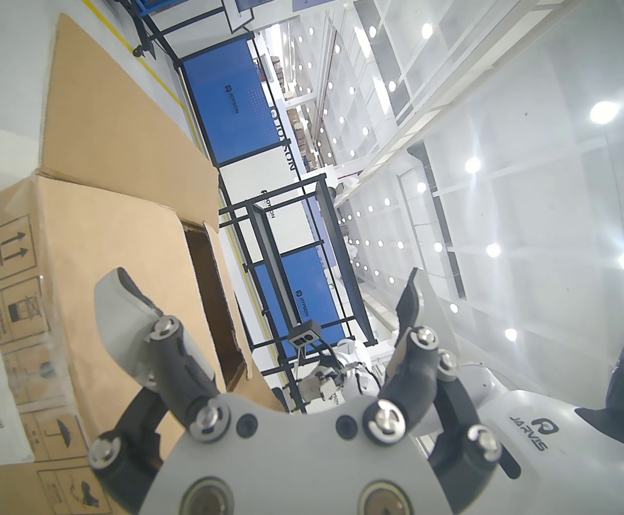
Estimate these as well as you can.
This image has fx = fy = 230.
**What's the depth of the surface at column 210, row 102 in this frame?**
301 cm.

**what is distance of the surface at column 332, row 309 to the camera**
323 cm.

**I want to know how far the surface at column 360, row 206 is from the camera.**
589 cm.

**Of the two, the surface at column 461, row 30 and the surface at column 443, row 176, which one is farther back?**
The surface at column 443, row 176.

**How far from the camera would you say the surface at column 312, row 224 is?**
327 cm.

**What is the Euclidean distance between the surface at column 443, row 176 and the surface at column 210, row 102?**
414 cm.

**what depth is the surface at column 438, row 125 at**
412 cm.

